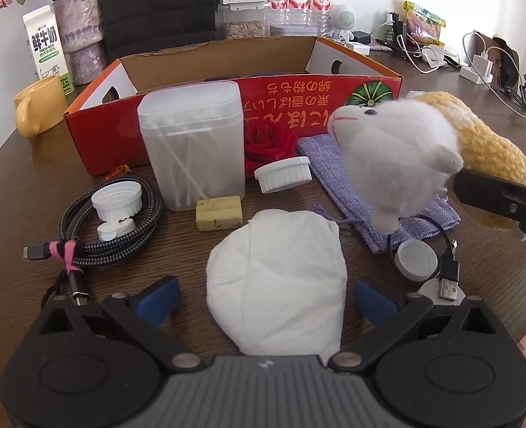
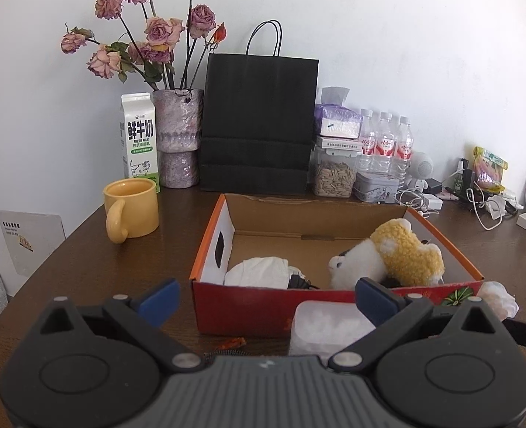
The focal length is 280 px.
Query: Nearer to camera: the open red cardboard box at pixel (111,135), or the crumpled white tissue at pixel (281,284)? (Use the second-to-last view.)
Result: The crumpled white tissue.
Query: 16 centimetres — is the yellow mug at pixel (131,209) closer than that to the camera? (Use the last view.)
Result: No.
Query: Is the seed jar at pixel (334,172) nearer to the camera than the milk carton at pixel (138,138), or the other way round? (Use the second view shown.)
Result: The milk carton.
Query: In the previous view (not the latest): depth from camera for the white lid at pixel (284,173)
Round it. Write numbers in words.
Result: Eighteen centimetres.
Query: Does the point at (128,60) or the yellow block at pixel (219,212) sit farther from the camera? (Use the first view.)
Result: The point at (128,60).
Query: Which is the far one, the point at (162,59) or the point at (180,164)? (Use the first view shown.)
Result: The point at (162,59).
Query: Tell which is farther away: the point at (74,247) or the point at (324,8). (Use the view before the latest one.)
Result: The point at (324,8).
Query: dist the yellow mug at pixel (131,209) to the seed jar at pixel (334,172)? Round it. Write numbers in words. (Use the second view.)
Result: Forty-six centimetres.
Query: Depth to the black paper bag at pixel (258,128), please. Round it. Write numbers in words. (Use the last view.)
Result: Sixty centimetres.
